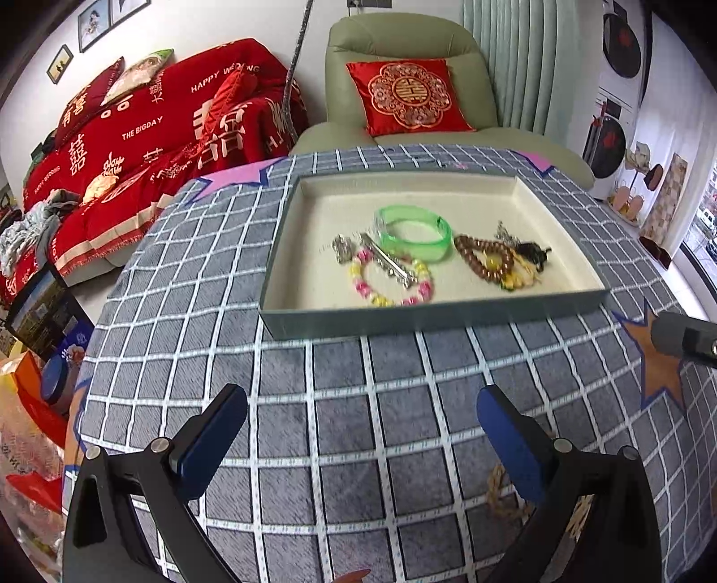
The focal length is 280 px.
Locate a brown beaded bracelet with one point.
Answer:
(484,260)

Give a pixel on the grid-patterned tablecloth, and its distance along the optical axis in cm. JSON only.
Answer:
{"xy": [359, 404], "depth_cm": 16.5}

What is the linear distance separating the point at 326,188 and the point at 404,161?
0.516ft

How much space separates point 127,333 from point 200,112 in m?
1.371

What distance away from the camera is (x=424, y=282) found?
8.48 inches

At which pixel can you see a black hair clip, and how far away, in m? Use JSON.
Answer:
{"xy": [533, 254], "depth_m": 0.224}

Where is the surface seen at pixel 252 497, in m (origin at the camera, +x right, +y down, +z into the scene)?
(-0.065, 0.113, 0.127)

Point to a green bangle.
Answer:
(415, 233)

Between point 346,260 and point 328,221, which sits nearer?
point 346,260

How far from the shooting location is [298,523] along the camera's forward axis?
118 mm

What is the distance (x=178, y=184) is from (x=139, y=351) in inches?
33.20

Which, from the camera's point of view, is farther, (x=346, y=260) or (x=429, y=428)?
(x=346, y=260)

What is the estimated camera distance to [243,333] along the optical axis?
203 millimetres

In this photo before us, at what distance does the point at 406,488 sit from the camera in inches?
5.13

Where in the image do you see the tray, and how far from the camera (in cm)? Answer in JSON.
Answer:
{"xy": [430, 314], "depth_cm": 17.6}

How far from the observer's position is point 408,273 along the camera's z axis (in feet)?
0.732

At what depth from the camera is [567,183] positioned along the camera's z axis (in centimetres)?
37.1

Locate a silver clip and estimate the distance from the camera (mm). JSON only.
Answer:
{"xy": [388, 263], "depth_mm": 228}

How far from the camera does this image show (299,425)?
15.7cm

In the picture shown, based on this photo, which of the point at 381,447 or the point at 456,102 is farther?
the point at 456,102

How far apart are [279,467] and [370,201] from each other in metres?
0.283

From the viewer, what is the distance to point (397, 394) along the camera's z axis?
16.8 cm

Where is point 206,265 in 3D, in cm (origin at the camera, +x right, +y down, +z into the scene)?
(-16.5, -4.4, 25.9)
